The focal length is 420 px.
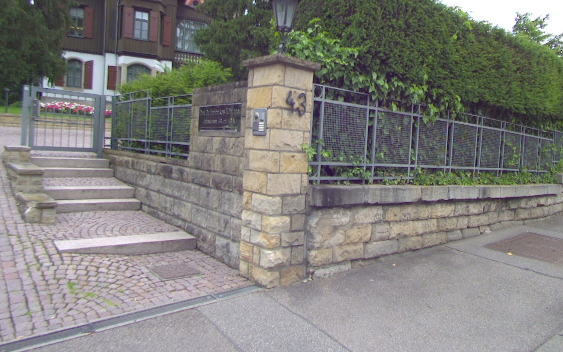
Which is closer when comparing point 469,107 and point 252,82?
point 252,82

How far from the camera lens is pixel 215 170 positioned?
195 inches

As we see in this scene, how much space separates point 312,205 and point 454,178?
9.08 feet

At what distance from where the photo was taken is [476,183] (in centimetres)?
605

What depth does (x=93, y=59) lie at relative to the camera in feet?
100

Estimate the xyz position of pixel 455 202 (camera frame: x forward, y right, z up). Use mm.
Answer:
(5780, 2433, -352)

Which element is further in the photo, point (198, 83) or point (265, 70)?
point (198, 83)

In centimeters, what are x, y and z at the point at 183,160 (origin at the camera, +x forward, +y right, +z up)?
(560, -130, 20)

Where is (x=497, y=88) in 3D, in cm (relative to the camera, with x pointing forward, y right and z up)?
(633, 335, 130)

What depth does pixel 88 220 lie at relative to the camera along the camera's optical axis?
5.58 meters

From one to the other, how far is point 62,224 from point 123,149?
10.6 feet

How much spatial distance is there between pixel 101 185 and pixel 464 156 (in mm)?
5772

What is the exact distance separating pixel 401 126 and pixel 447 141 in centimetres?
98

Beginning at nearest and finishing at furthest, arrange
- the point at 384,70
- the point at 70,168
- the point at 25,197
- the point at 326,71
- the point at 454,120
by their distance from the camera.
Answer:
the point at 326,71 < the point at 384,70 < the point at 25,197 < the point at 454,120 < the point at 70,168

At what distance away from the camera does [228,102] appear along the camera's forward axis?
462 centimetres

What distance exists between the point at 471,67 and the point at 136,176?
544 centimetres

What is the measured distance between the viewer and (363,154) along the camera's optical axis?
4.86 m

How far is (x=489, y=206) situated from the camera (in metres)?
6.48

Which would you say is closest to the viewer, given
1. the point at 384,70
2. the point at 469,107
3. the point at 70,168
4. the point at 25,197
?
the point at 384,70

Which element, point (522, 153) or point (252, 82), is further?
point (522, 153)

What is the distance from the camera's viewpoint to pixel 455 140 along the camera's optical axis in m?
6.13

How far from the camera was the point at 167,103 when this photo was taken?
6.44 meters

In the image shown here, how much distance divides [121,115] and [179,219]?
11.1ft
